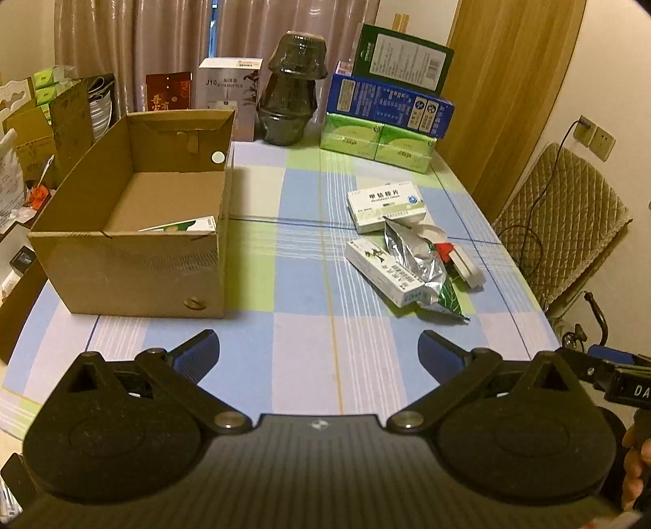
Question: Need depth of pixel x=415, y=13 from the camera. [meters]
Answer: 0.786 meters.

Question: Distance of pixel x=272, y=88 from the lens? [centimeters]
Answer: 57.5 centimeters.

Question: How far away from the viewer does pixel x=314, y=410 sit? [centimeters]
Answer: 27.7 centimeters.

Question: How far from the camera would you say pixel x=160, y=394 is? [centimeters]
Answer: 6.8 centimeters.

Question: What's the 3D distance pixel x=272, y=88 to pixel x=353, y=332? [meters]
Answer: 0.522 meters.

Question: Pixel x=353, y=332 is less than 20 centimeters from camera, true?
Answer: No.

